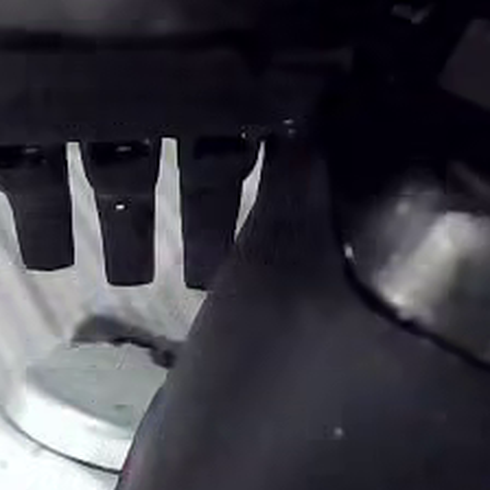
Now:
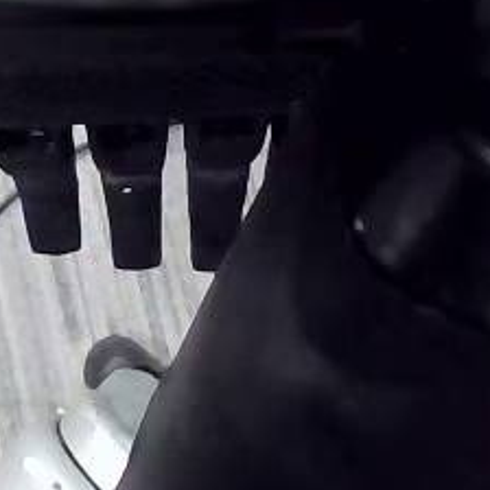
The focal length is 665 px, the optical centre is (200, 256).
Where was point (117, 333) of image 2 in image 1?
[91, 313]
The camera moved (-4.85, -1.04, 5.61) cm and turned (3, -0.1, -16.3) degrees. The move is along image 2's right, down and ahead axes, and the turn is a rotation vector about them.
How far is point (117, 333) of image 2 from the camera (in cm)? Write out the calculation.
Same point in image 1: (91, 313)
Lens distortion: small
Without the rotation = (91, 313) rotated by (-3, 0.1, 16.3) degrees = (75, 315)
Parallax in x = 75 - 117 = -42 px
Pixels from centre = 75 - 200 = -125 px
Depth = (focal length * move right - pixels from centre * move ahead) / parallax = (665 * (-4.85) - (-125) * 5.61) / (-42) = (-3225.25 - (-701.25)) / (-42) = -2524 / (-42) = 60.1 cm
